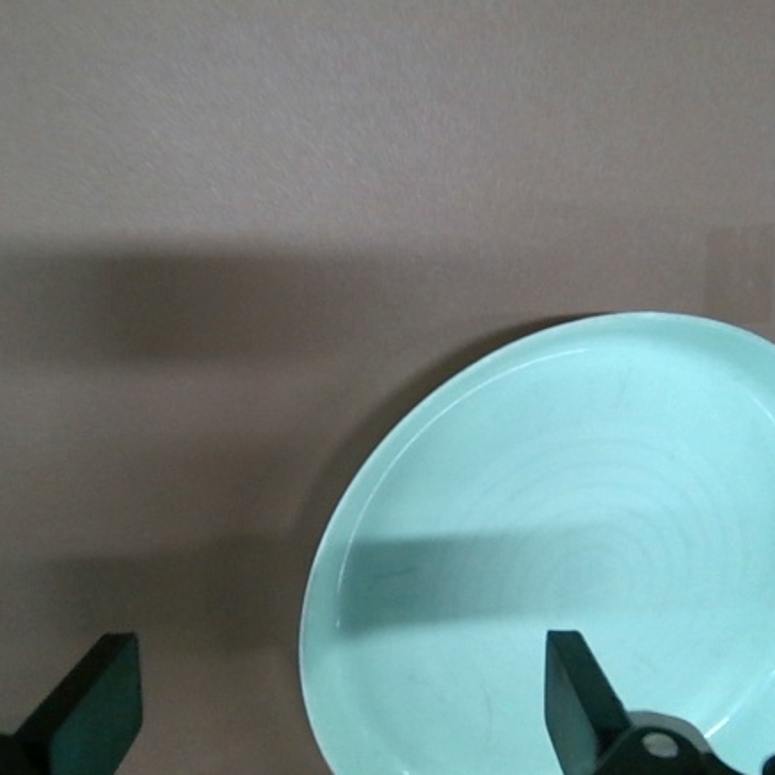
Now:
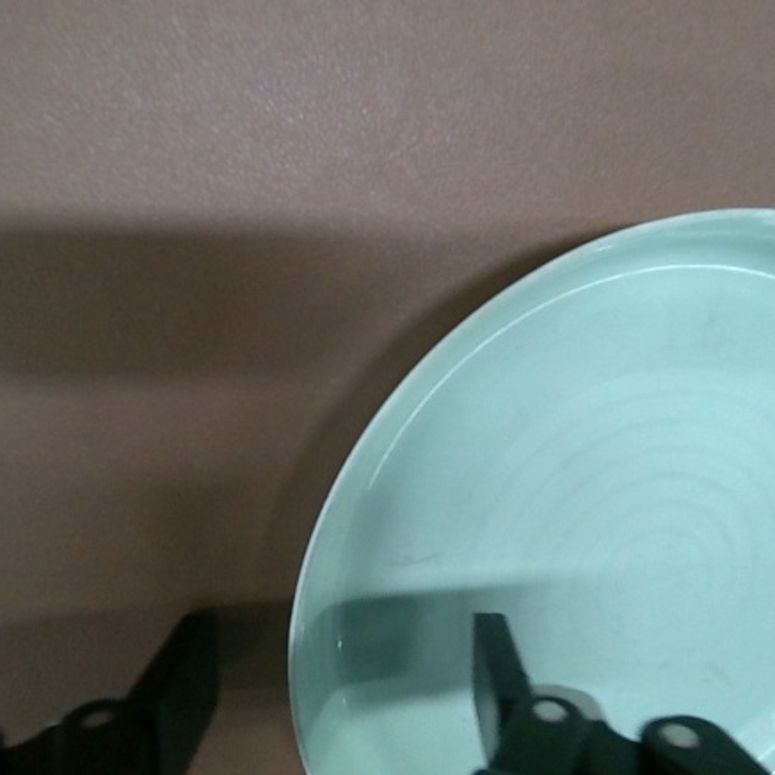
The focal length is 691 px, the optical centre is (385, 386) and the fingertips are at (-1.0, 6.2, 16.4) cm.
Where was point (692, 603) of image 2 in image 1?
[620, 605]
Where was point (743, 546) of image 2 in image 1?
[659, 560]
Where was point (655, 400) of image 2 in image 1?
[581, 448]
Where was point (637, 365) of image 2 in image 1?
[565, 421]
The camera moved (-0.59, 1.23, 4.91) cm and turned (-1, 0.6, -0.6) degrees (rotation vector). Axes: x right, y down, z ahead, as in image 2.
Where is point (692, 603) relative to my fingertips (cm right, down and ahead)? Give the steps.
In image 1: (620, 605)
Lens distortion: small
Without the rotation = (620, 605) rotated by (1, -0.6, 0.6) degrees = (608, 593)
Shift in x = 608 - 692 = -84 px
Pixels from centre = 608 - 385 = 223 px
Depth = (focal length · move right - pixels from centre · move ahead) / shift = (691 · (-0.59) - 223 · 4.91) / (-84) = (-407.69 - 1094.93) / (-84) = -1502.62 / (-84) = 17.9 cm
Right of the camera = (x - centre x) · depth / focal length = (692 - 385) · 17.9 / 691 = 8.0 cm
Down from the camera = (y - centre y) · depth / focal length = (603 - 386) · 17.9 / 691 = 5.6 cm
From the fingertips = (right, down, depth) - fingertips = (8.0, 5.6, 17.9) - (-1.0, 6.2, 16.4) = (9.0, -0.6, 1.5) cm
Is that point where the fingertips would close? no
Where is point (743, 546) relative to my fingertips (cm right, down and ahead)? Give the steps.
In image 1: (659, 560)
Lens distortion: small
Without the rotation = (659, 560) rotated by (1, -0.6, 0.6) degrees = (648, 549)
Shift in x = 648 - 743 = -95 px
Pixels from centre = 648 - 385 = 263 px
Depth = (focal length · move right - pixels from centre · move ahead) / shift = (691 · (-0.59) - 263 · 4.91) / (-95) = (-407.69 - 1291.33) / (-95) = -1699.02 / (-95) = 17.9 cm
Right of the camera = (x - centre x) · depth / focal length = (743 - 385) · 17.9 / 691 = 9.3 cm
Down from the camera = (y - centre y) · depth / focal length = (546 - 386) · 17.9 / 691 = 4.1 cm
From the fingertips = (right, down, depth) - fingertips = (9.3, 4.1, 17.9) - (-1.0, 6.2, 16.4) = (10.3, -2.1, 1.5) cm
Is that point where the fingertips would close? no
